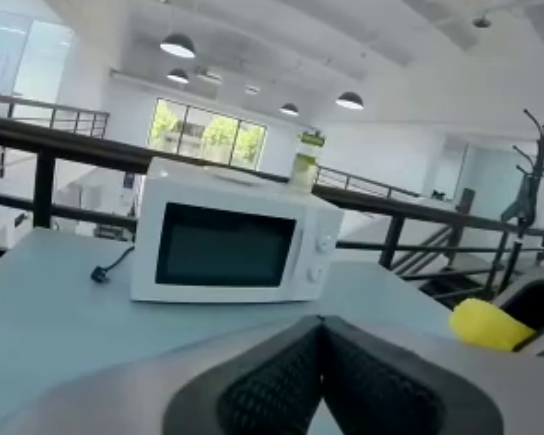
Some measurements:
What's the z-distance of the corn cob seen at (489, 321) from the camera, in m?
From where the picture was taken, the corn cob seen at (489, 321) is about 0.202 m away.

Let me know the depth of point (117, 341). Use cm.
The range from the camera to point (117, 341) is 43.0 cm.

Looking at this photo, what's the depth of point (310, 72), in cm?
The distance from the camera to point (310, 72) is 599.5 cm.

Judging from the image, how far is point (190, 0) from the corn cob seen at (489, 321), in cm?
In the real scene, point (190, 0) and the corn cob seen at (489, 321) are separated by 591.5 cm, point to point.

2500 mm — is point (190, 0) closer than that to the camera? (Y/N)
N.

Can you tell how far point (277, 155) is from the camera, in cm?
The estimated depth of point (277, 155) from the camera is 661.1 cm.

